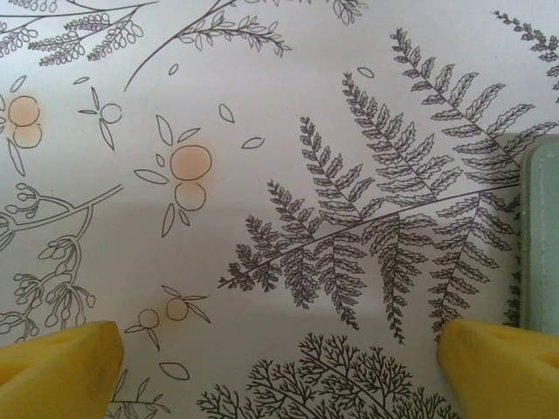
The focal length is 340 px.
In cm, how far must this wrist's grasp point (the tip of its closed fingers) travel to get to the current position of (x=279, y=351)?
0.7

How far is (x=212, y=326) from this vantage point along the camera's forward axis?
9.8cm

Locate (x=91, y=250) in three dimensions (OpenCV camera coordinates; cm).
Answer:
(-5.8, 1.2, 10.3)

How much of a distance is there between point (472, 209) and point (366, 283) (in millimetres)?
36

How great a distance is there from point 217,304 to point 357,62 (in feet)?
0.27

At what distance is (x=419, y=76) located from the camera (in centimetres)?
9.8

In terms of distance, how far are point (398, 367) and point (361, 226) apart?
4.0 centimetres

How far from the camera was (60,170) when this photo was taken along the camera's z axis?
105 millimetres

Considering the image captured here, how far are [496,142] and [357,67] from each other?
1.76 inches

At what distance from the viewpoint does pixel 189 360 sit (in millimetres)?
98

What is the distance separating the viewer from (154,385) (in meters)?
0.10

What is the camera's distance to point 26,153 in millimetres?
106

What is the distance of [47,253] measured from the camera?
104 mm

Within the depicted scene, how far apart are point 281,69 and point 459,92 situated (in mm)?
52

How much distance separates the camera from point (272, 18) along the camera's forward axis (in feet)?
0.34

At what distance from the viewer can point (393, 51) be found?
0.325 feet

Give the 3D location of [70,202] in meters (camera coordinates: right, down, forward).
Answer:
(-0.066, -0.002, 0.104)

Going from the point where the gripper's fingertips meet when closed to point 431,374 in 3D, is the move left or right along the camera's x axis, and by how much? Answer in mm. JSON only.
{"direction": "right", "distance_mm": 39}

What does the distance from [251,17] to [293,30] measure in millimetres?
13

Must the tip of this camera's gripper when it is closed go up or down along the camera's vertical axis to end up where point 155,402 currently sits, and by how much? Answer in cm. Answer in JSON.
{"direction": "down", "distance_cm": 2.2}

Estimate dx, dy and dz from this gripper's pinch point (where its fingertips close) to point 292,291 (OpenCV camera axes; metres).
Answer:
(0.001, -0.011, 0.003)

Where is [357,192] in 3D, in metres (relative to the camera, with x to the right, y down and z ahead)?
(0.021, -0.005, 0.097)
